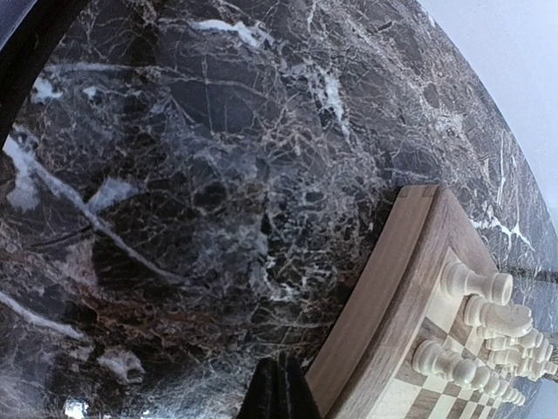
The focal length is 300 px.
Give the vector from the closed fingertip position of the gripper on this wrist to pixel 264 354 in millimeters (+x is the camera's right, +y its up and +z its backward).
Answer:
(-5, -2, -15)

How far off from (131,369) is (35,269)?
0.151ft

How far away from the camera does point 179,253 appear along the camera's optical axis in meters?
0.092

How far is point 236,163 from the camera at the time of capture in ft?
0.330

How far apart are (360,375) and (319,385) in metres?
0.019

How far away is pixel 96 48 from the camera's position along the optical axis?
0.077 m

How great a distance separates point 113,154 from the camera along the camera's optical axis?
0.270ft

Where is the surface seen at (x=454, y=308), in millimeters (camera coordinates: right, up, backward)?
(92, -49, -125)

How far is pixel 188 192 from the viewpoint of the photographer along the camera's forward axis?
0.093m

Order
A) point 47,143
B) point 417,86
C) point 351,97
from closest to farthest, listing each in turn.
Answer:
1. point 47,143
2. point 351,97
3. point 417,86

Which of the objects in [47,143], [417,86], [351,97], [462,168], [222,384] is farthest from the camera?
[462,168]

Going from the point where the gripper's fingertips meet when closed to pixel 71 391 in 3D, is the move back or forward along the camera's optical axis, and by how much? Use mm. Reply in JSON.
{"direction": "back", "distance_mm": 18}

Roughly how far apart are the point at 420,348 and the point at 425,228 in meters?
0.053

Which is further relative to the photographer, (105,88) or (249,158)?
(249,158)

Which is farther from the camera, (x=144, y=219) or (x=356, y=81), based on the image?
(x=356, y=81)

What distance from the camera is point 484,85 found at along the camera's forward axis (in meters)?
0.192

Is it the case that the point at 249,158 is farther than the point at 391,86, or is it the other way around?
the point at 391,86

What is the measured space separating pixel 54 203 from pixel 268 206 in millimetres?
72

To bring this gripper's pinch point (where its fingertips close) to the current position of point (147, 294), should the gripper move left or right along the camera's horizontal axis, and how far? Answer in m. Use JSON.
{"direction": "left", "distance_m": 0.042}

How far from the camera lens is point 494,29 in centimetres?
16.2

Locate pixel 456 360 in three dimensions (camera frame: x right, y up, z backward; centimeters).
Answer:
(7.6, -6.2, -9.6)

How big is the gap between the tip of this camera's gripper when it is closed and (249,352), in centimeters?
1.6

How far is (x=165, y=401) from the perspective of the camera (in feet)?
0.294

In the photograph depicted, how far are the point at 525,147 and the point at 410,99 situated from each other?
229 mm

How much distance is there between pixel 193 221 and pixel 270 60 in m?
0.066

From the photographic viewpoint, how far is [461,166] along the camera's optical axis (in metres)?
0.167

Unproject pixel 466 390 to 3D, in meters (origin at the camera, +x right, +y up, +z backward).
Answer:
(0.131, -0.121, -0.147)
